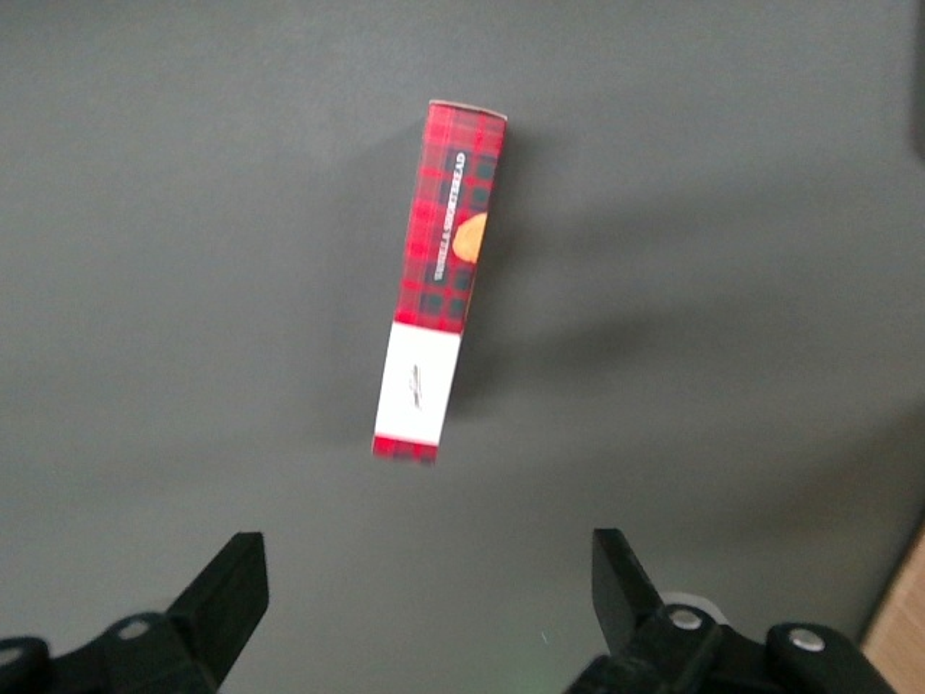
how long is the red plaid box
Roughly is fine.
Probably 21 centimetres.
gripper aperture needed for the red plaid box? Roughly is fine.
Something like 4 centimetres.
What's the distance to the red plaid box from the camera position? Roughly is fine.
It's 29 centimetres away.
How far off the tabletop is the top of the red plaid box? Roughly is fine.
Its top is 10 centimetres up.
